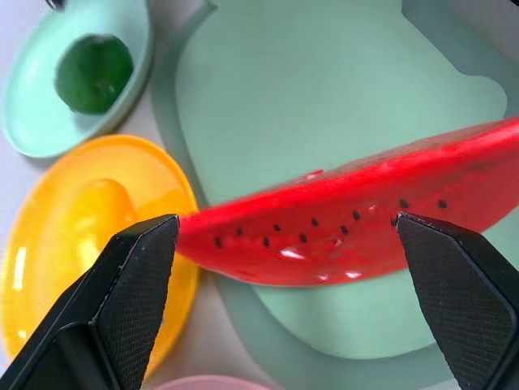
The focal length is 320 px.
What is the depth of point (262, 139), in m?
0.220
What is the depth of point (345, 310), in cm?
16.8
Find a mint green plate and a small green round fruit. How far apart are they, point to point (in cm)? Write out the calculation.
Mint green plate: at (36, 138), depth ≈ 30.5 cm
Small green round fruit: at (94, 71), depth ≈ 25.6 cm
Difference in the image plane ≈ 9.3 cm
Depth difference = 30.5 - 25.6 = 4.9 cm
Distance = √(difference in the image plane² + depth difference²) = √(9.3² + 4.9²) = 10.5 cm
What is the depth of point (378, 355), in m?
0.156
